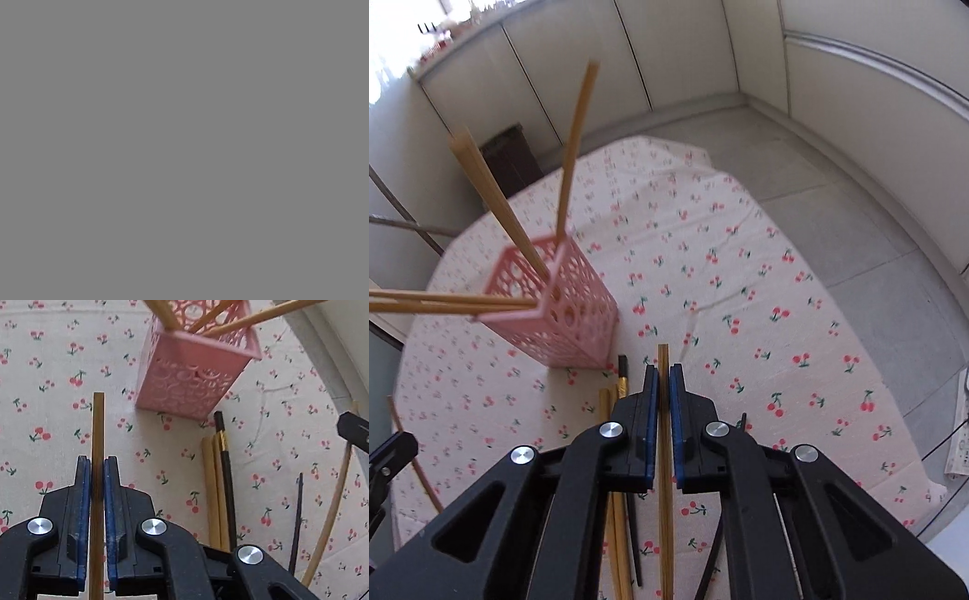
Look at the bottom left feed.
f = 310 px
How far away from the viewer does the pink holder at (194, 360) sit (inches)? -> Its depth is about 8 in.
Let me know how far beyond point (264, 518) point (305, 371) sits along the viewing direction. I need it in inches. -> 4 in behind.
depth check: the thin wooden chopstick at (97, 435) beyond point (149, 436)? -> no
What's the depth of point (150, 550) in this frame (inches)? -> Estimated at 3 in.
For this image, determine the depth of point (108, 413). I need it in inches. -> It's 10 in away.
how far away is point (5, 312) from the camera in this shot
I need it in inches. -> I'd say 10 in.
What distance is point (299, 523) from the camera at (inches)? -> Depth: 11 in.
